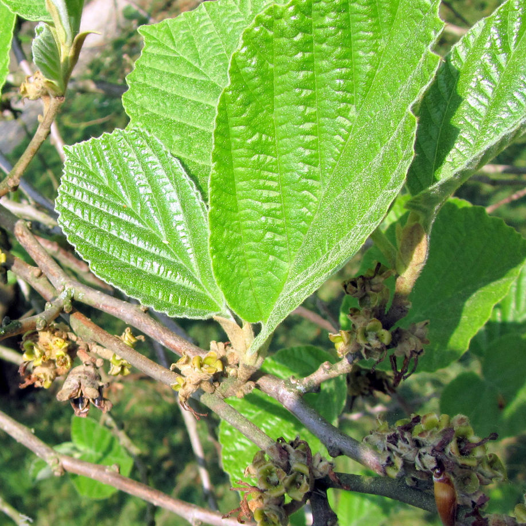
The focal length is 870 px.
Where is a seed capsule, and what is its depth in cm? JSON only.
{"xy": [445, 503], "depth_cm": 16.0}
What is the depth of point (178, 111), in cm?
21.2
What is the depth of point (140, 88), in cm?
22.0
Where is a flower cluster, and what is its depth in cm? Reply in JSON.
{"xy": [439, 452], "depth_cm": 16.8}
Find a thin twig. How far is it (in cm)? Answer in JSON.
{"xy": [166, 376], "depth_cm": 19.0}
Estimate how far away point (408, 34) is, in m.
0.16
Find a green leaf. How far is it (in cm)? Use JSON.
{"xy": [316, 132], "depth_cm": 17.2}
